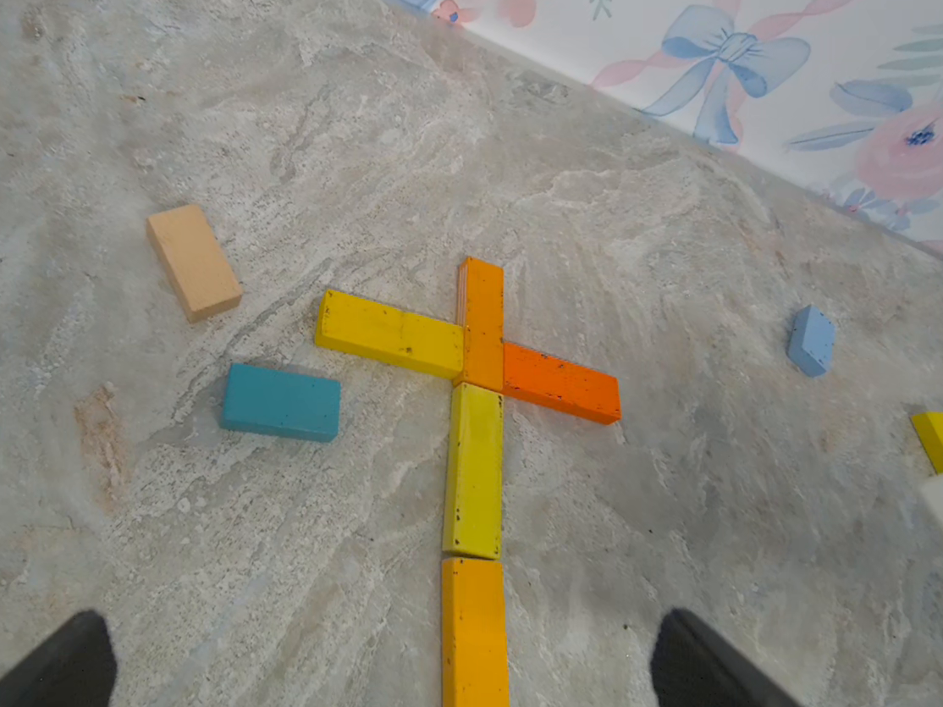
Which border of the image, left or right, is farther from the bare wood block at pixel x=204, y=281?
Right.

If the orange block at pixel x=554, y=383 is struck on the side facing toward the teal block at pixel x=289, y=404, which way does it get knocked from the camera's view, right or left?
Right.

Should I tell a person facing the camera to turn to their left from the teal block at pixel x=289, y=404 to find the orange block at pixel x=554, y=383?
Yes.

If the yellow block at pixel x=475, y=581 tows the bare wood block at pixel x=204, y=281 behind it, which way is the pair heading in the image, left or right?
Right.

